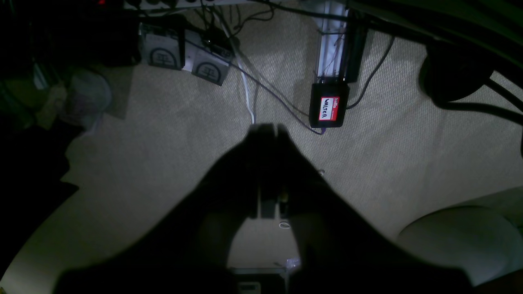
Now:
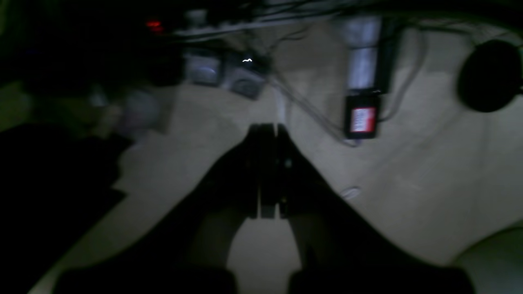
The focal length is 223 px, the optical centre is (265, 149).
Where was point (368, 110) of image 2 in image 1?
[335, 99]
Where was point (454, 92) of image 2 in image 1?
[417, 81]
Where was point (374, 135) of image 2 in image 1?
[340, 123]
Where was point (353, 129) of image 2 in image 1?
[320, 117]
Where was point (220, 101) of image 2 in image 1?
[182, 85]
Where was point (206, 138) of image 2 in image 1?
[169, 124]
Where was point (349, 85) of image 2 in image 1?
[318, 73]
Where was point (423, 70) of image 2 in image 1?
[390, 58]
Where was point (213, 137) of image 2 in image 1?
[176, 122]
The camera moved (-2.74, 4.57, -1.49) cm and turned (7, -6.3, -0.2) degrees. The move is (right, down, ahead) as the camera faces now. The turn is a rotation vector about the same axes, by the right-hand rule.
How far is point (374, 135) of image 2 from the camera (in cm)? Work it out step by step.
In image 1: (340, 123)
Lens distortion: small
With the camera's turn undone = (340, 123) rotated by (-7, 6.3, 0.2) degrees = (368, 150)
Disparity in y = 150 - 135 = 15 px
Pixels from centre = 150 - 149 = 1 px
Depth = (focal length * move down - pixels from centre * move ahead) / disparity = (223 * 4.57 - 1 * (-1.49)) / 15 = (1019.11 - (-1.49)) / 15 = 1020.6 / 15 = 68.0 cm
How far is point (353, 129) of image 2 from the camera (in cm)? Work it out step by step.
In image 1: (320, 117)
Lens distortion: small
With the camera's turn undone = (320, 117) rotated by (-7, 6.3, 0.2) degrees = (346, 144)
Disparity in y = 144 - 129 = 15 px
Pixels from centre = 144 - 149 = -5 px
Depth = (focal length * move down - pixels from centre * move ahead) / disparity = (223 * 4.57 - (-5) * (-1.49)) / 15 = (1019.11 - 7.45) / 15 = 1011.66 / 15 = 67.4 cm
